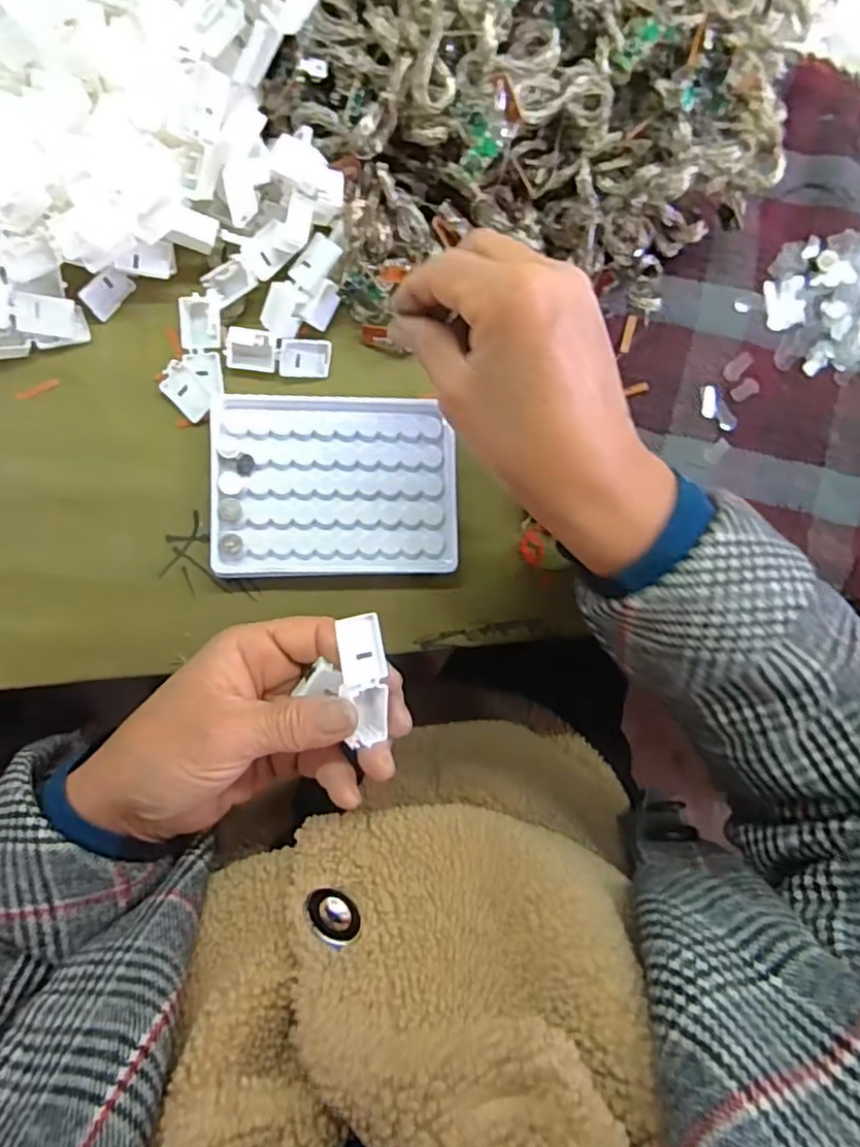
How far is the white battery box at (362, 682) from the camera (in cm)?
27.3
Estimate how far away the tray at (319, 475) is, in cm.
35.3
